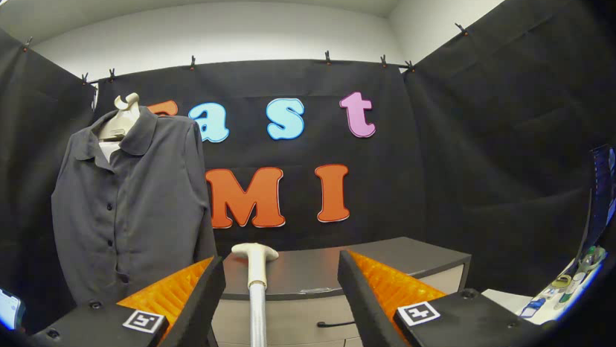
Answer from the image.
From the lens, the grey cabinet @ (391, 254) is about 0.60 m away.
Along the depth axis, the spot at pixel (434, 33) lies beyond the spot at pixel (400, 175) by 0.37 m.
Of the spot at pixel (312, 15) and the spot at pixel (193, 156), the more distant from the viewpoint is the spot at pixel (312, 15).
The Euclidean distance from the spot at pixel (441, 101) to the grey cabinet @ (391, 254) measures 1.15 m.
The spot at pixel (302, 205) lies at roughly 1.27 m from the camera.
Looking at the spot at pixel (441, 101) and the spot at pixel (186, 5), the one further back is the spot at pixel (186, 5).
